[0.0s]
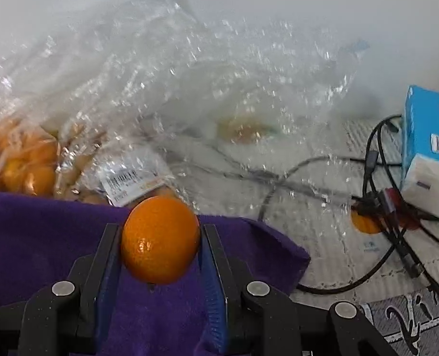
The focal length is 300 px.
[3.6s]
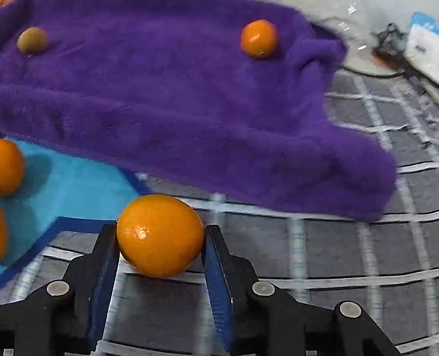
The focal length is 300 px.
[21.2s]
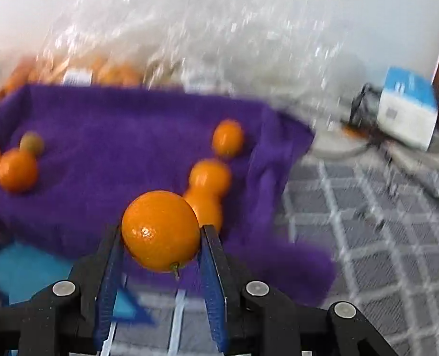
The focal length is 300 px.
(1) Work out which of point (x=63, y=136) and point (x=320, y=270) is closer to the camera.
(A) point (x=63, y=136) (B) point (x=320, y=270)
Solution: (B)
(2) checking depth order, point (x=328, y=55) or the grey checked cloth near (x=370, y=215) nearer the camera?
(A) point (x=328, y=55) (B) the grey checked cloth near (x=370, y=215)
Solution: (B)
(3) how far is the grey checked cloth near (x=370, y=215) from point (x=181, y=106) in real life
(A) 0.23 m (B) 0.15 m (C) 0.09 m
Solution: (A)
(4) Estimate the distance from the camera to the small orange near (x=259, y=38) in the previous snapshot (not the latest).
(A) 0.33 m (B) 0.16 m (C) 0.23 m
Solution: (C)
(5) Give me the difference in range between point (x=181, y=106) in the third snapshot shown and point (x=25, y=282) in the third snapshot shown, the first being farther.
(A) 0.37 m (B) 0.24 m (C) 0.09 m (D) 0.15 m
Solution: (D)
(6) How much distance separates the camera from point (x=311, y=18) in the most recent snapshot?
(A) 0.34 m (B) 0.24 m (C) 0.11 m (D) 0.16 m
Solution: (A)
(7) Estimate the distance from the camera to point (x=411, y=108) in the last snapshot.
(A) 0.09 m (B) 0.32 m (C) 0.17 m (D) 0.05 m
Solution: (B)
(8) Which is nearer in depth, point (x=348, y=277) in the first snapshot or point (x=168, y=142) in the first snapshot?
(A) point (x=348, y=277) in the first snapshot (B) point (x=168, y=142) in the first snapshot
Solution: (A)
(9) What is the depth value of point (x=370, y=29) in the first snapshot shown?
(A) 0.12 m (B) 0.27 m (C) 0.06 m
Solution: (B)
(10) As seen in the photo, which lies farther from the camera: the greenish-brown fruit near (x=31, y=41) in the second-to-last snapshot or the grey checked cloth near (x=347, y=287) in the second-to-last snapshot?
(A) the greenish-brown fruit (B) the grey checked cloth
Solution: (A)
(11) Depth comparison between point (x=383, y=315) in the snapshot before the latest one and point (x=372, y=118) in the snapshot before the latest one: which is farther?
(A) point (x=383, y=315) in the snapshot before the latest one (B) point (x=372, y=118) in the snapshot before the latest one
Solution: (B)
